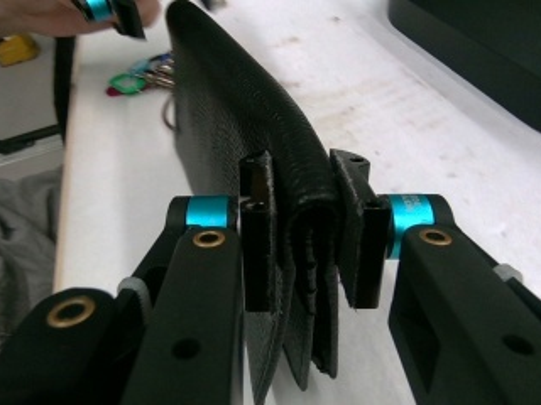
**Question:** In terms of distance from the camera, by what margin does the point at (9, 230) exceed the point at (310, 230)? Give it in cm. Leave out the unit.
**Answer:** 28.2

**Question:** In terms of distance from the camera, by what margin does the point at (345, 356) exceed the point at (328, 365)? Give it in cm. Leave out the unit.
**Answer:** 4.1

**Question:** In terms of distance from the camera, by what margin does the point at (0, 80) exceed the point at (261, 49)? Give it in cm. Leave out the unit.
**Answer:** 178.4

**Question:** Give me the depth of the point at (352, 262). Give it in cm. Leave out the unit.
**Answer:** 8.7

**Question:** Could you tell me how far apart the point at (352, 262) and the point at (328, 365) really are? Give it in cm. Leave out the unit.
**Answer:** 4.2

